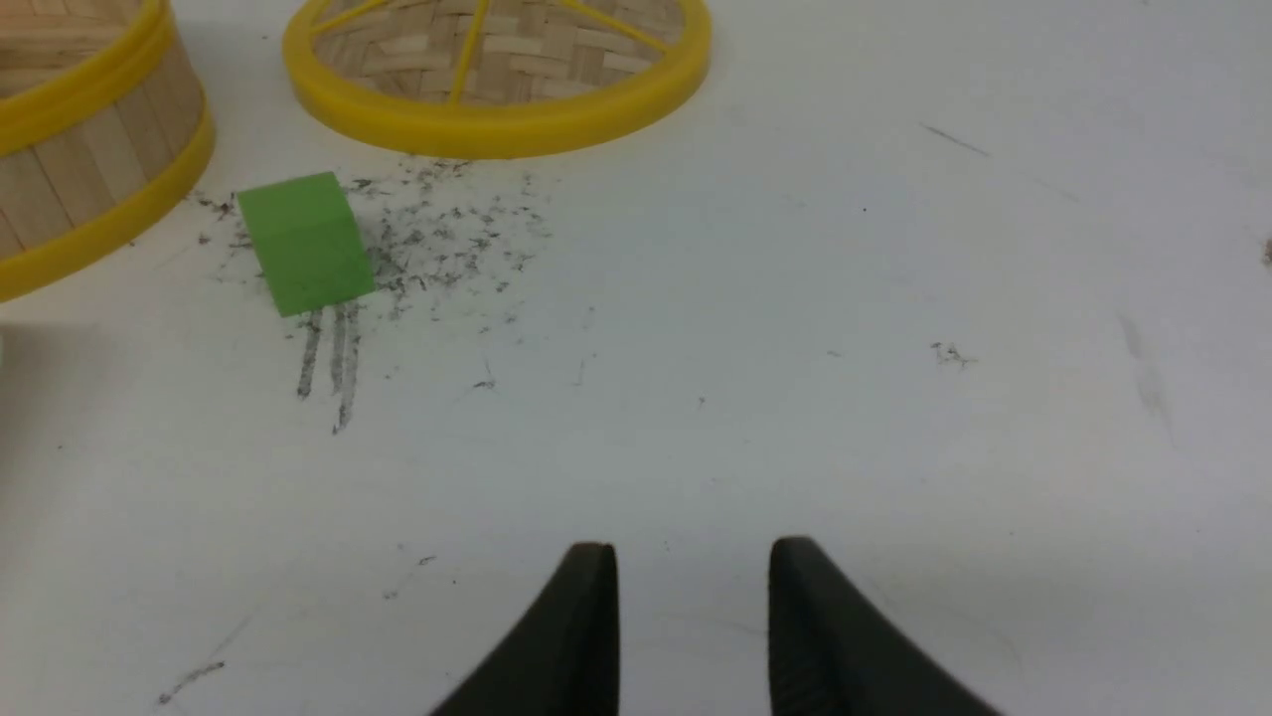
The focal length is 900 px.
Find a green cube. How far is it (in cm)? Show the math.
Pixel: (298, 215)
Opposite edges: (287, 181), (328, 305)
Apparent size = √((328 - 287)² + (305 - 181)²) = 131 px
Real size ≈ 4.7 cm
Distance from the camera = focal length × real size / apparent size = 900 × 4.7 / 131 = 32.3 cm
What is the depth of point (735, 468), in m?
0.284
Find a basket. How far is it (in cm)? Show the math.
Pixel: (443, 78)
Opposite edges: (292, 79), (703, 79)
Apparent size = 703 - 292 = 411 px
Real size ≈ 20.1 cm
Distance from the camera = focal length × real size / apparent size = 900 × 20.1 / 411 = 44.0 cm
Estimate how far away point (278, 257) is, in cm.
32.1
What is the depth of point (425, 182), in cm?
40.5
